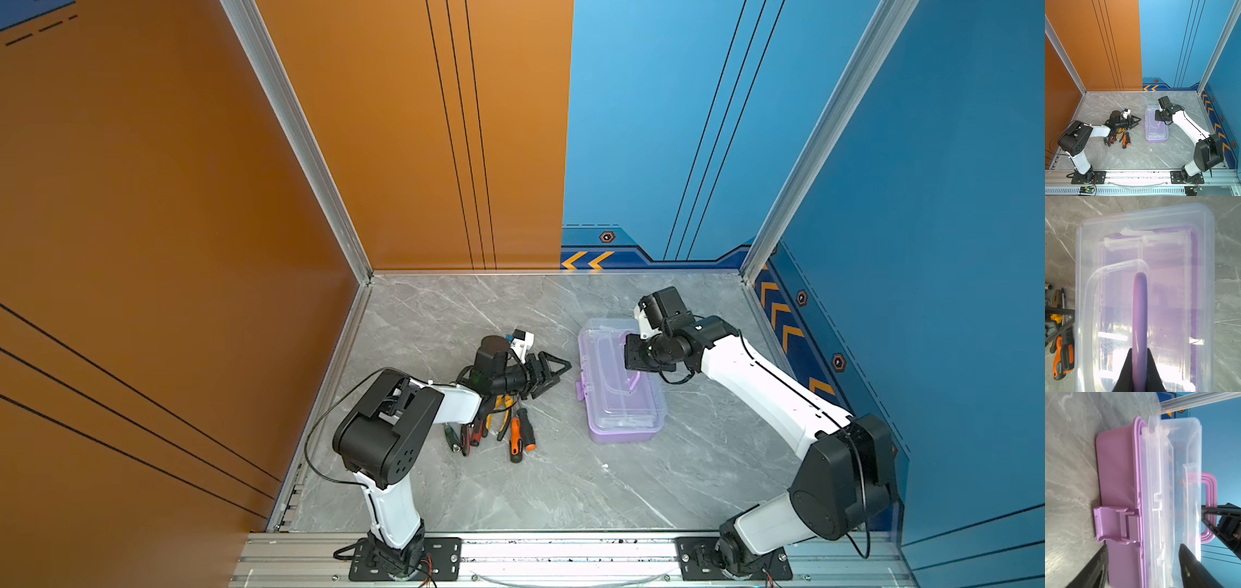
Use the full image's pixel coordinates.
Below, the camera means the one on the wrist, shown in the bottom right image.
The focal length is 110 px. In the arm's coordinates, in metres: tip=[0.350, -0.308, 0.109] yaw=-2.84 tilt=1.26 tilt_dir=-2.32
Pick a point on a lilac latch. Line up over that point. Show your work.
Lilac latch: pixel (1110, 526)
Going straight down, the gripper lands at: (1066, 537)
Offset right in the image ≈ 0.041 m
Offset up in the image ≈ 0.002 m
Image right, in the arm's axes = (cos(yaw), sin(yaw)) = (cos(-2.84), sin(-2.84)) = (-0.955, -0.297)
Image up, in the arm's axes = (-sin(yaw), cos(yaw)) = (0.297, -0.955)
Move = offset right * image right + offset up * image up = 0.041 * (-0.955, -0.297) + 0.002 * (0.297, -0.955) = (-0.039, -0.014) m
Goal = tip + move = (0.350, -0.308) + (-0.039, -0.014) = (0.311, -0.322) m
Distance to move = sqrt((-0.039)^2 + (-0.014)^2) = 0.041 m
Lined up before the move (within 0.02 m)? 0.041 >= 0.02, so no
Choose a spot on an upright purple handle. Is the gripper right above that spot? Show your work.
Upright purple handle: pixel (1209, 493)
Going straight down, the gripper lands at: (1066, 537)
Offset right in the image ≈ 0.130 m
Offset up in the image ≈ 0.043 m
Image right, in the arm's axes = (cos(yaw), sin(yaw)) = (cos(-2.84), sin(-2.84)) = (-0.955, -0.297)
Image up, in the arm's axes = (-sin(yaw), cos(yaw)) = (0.297, -0.955)
Move = offset right * image right + offset up * image up = 0.130 * (-0.955, -0.297) + 0.043 * (0.297, -0.955) = (-0.111, -0.080) m
Goal = tip + move = (0.350, -0.308) + (-0.111, -0.080) = (0.239, -0.388) m
Distance to move = sqrt((-0.111)^2 + (-0.080)^2) = 0.137 m
Lined up (within 0.02 m)? 0.137 >= 0.02, so no
